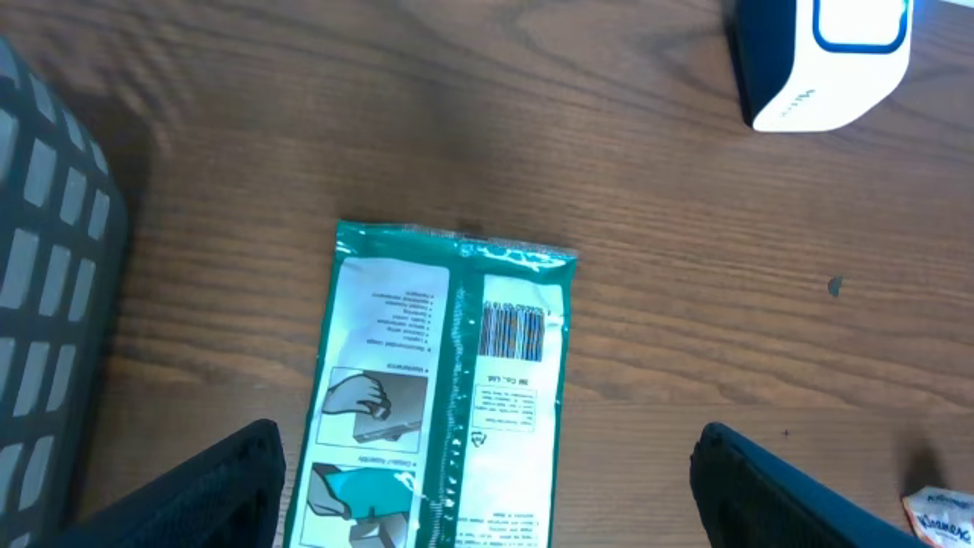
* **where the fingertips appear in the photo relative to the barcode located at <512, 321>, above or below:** below
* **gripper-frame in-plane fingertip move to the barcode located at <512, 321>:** right by 1 cm, then down by 7 cm
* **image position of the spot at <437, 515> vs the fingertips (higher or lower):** lower
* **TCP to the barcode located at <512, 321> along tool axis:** 17 cm
